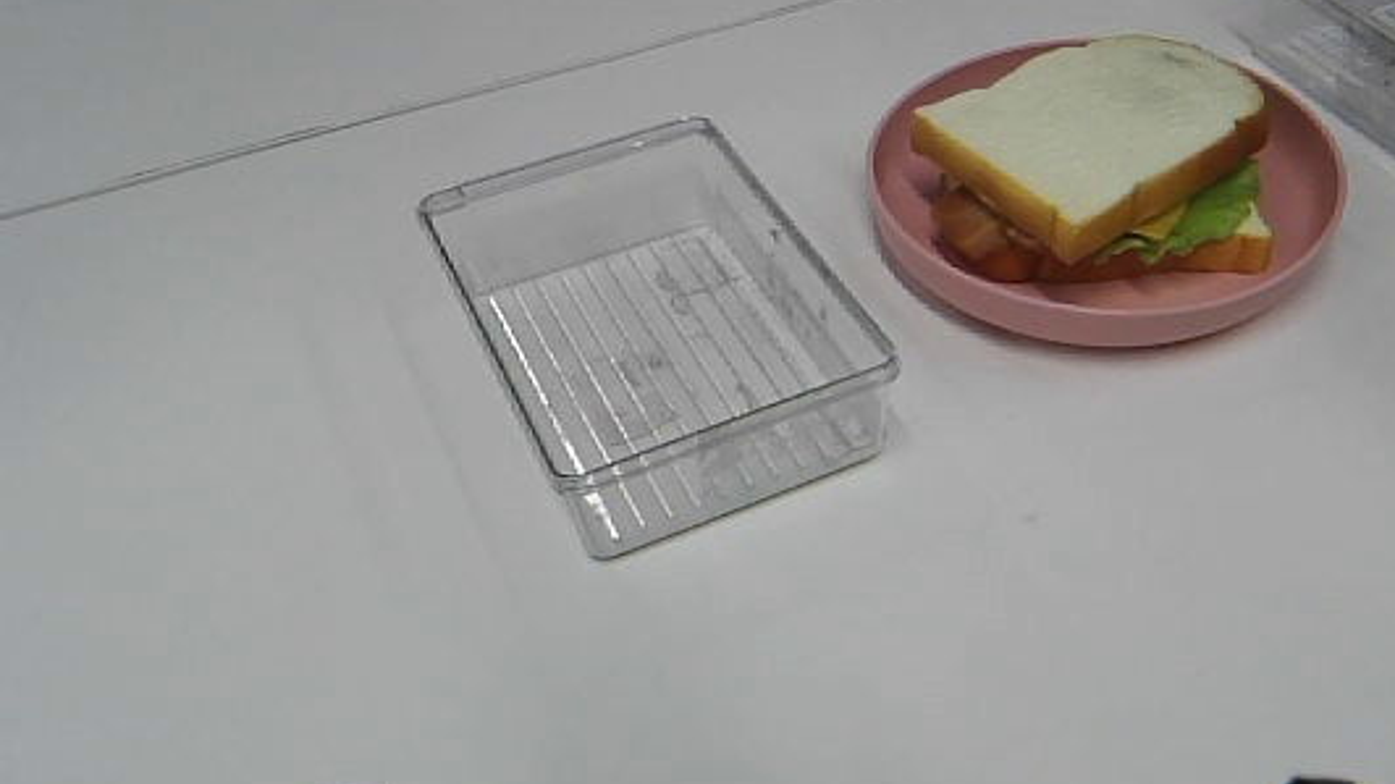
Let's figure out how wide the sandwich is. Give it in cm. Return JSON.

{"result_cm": 13.4}

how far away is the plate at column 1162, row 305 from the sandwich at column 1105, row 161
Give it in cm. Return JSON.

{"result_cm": 6.5}

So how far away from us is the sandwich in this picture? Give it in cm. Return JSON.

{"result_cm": 52.4}

